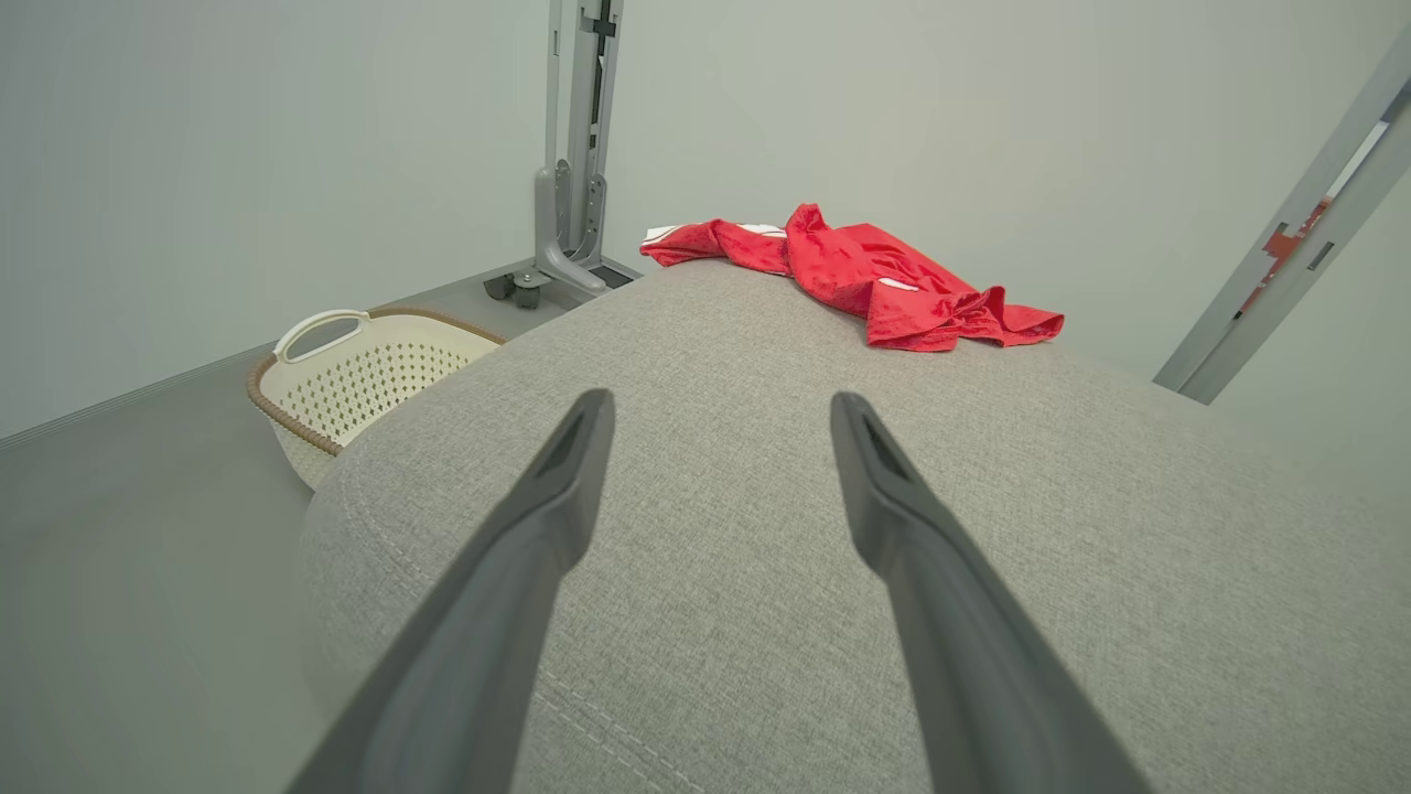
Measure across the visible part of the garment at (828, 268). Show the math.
Real span ≈ 29.7 cm
Edge pixels: (707, 222), (1024, 343)
Apparent span = √((1024 − 707)² + (343 − 222)²) = 339 px
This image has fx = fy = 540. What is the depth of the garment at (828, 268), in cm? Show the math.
Depth = focal length × real span ÷ apparent span = 540 × 29.7 ÷ 339 = 47.3 cm
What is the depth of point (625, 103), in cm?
95.3
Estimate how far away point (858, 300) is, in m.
0.409
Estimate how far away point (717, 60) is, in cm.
84.2
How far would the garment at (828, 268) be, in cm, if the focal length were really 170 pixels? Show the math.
Depth = focal length × real span ÷ apparent span = 170 × 29.7 ÷ 339 = 14.9 cm
